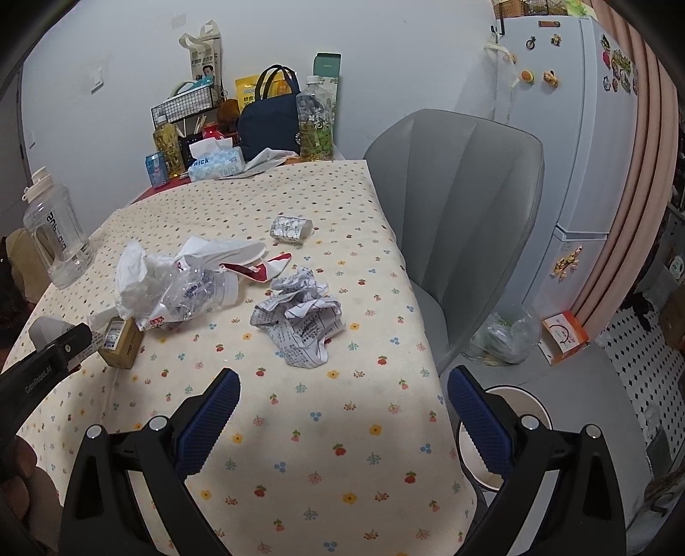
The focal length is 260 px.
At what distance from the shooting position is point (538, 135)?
0.64 meters

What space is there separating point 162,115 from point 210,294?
0.95 metres

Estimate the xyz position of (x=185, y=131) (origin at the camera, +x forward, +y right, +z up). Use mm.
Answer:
(693, -569, 590)

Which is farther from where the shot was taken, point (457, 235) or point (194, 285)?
point (457, 235)

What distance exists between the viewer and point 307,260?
0.29 m

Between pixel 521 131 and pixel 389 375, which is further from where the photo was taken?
pixel 521 131

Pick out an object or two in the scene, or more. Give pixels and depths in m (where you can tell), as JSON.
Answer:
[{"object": "round white bin", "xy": [526, 410]}, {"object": "small brown box", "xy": [122, 342], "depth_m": 0.173}, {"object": "tablecloth", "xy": [342, 470], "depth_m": 0.132}]

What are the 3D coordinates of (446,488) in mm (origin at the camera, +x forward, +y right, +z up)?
(117, 63, -118)

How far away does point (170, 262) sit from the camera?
20.5 cm

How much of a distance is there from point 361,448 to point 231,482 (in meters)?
0.09

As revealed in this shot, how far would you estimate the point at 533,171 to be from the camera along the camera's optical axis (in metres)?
0.34

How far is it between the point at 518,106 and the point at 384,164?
2.384ft

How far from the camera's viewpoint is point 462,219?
0.53m

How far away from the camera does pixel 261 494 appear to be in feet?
0.39

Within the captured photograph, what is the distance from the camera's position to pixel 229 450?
0.14 meters

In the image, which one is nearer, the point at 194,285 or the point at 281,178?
the point at 194,285

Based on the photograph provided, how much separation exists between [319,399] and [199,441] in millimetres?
107

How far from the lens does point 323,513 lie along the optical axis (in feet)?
0.36
